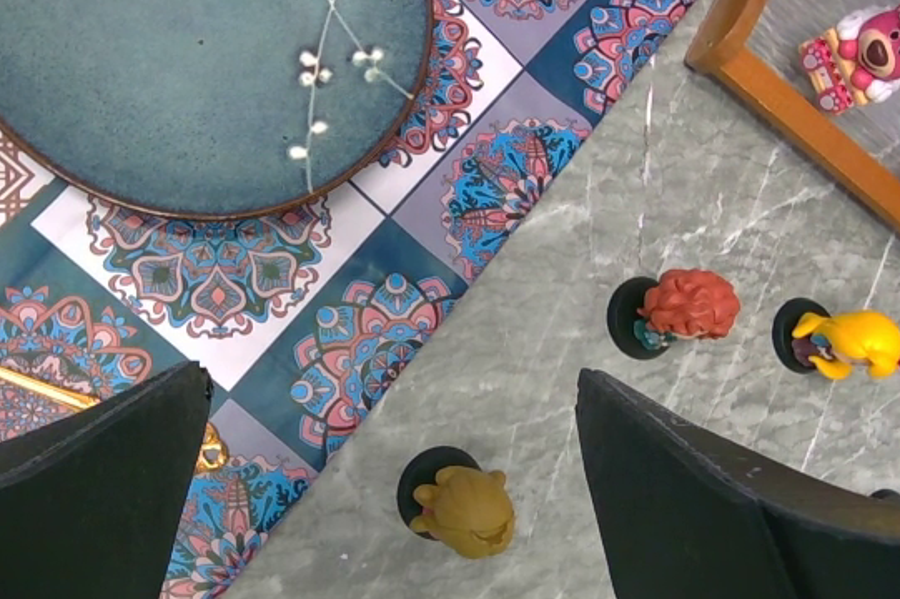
Where's the red-haired toy at (682, 306) relative to the claw, left or right? Format: JSON
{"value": "right"}
Quick one: lateral offset from the jaws to the tan toy at (454, 503) in centimeters? Format: JSON Use signs: + is right.
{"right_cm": 2.2}
Does the hand's line of travel pass the blue plate at (158, 45) at a distance of 5 cm or less? Format: JSON
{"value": false}
Determine if the end effector, advanced 10 cm along its pointing direction, would still be short of the blue plate at (158, 45). Format: JSON
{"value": true}
